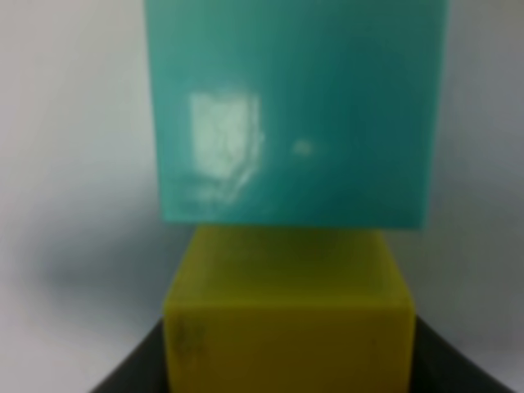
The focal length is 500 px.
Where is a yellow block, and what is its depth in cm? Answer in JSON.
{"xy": [275, 310], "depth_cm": 8.4}
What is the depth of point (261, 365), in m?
0.088
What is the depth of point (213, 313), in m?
0.084
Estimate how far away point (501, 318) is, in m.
0.118
